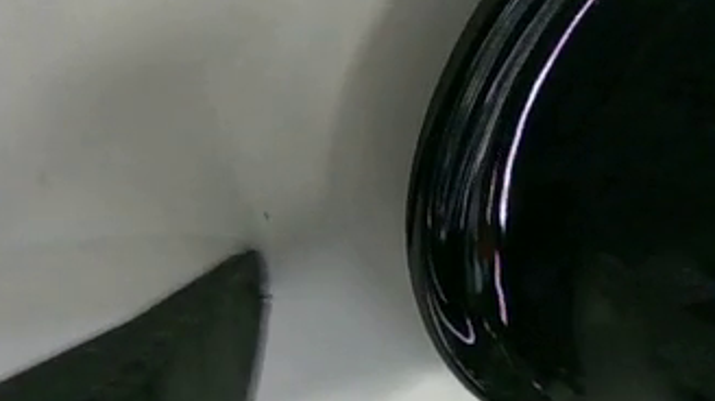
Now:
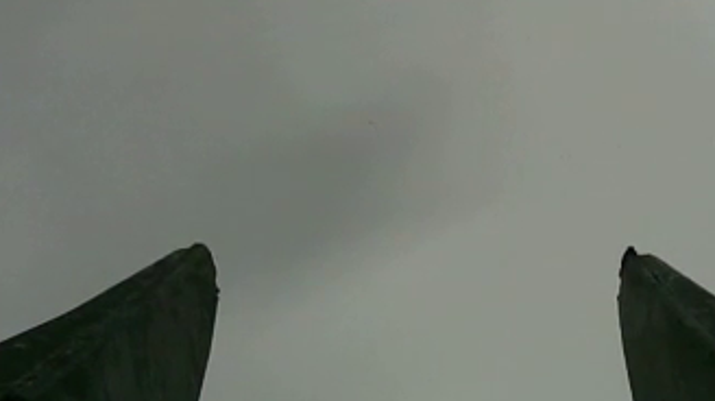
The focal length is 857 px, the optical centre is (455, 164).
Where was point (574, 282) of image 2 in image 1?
hidden
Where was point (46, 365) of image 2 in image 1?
on the gripper
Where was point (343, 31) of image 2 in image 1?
[195, 88]
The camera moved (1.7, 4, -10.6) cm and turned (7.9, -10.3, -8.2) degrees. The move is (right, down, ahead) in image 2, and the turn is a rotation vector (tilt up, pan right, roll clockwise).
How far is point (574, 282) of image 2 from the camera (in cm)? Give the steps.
Match in image 1: hidden, so can't triangulate
Estimated depth ≈ 28.3 cm
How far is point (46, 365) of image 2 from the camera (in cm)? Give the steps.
Match in image 1: it moves with the camera, so can't triangulate
Estimated depth ≈ 9.2 cm
